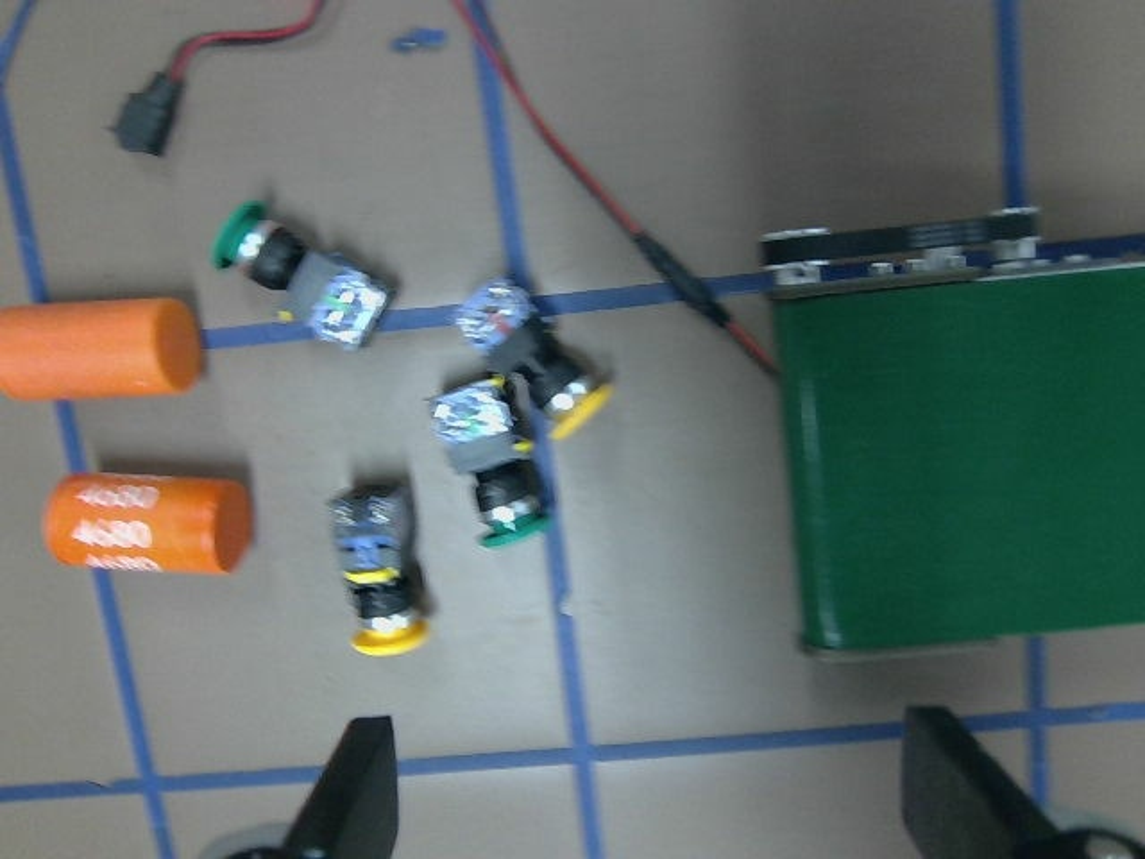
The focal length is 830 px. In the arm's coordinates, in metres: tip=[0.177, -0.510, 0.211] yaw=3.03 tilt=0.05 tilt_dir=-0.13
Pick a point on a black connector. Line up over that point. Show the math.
Black connector: at (145, 124)
Going straight down, the gripper lands at: (630, 501)
Gap right in the image ≈ -0.213 m
Gap up in the image ≈ 0.175 m
Image right, in the arm's axes = (cos(yaw), sin(yaw)) = (cos(3.03), sin(3.03)) = (-0.994, 0.111)
Image up, in the arm's axes = (-sin(yaw), cos(yaw)) = (-0.111, -0.994)
Move = gap right · image right + gap up · image up = -0.213 · (-0.994, 0.111) + 0.175 · (-0.111, -0.994) = (0.192, -0.198) m
Goal = tip + move = (0.177, -0.510) + (0.192, -0.198) = (0.369, -0.708) m
Length of the move = √(0.192² + (-0.198)²) = 0.276 m
Lined up before moving (within 0.02 m)? 0.276 ≥ 0.02, so no
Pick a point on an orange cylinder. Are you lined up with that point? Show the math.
Orange cylinder: at (133, 348)
Going straight down, the gripper lands at: (630, 501)
Gap right in the image ≈ -0.216 m
Gap up in the image ≈ 0.076 m
Image right, in the arm's axes = (cos(yaw), sin(yaw)) = (cos(3.03), sin(3.03)) = (-0.994, 0.111)
Image up, in the arm's axes = (-sin(yaw), cos(yaw)) = (-0.111, -0.994)
Move = gap right · image right + gap up · image up = -0.216 · (-0.994, 0.111) + 0.076 · (-0.111, -0.994) = (0.206, -0.100) m
Goal = tip + move = (0.177, -0.510) + (0.206, -0.100) = (0.383, -0.610) m
Length of the move = √(0.206² + (-0.100)²) = 0.229 m
Lined up (within 0.02 m)? 0.229 ≥ 0.02, so no
